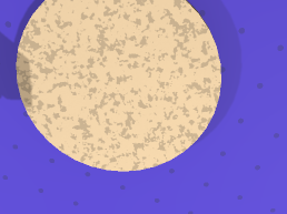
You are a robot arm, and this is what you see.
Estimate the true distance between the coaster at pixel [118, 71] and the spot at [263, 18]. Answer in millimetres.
62 millimetres

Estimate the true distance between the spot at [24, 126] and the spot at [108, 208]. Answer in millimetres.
56 millimetres

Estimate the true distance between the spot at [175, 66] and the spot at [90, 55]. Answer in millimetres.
35 millimetres

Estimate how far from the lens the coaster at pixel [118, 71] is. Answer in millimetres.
205 millimetres

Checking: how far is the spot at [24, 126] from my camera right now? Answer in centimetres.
22 centimetres

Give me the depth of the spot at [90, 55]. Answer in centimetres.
20 centimetres

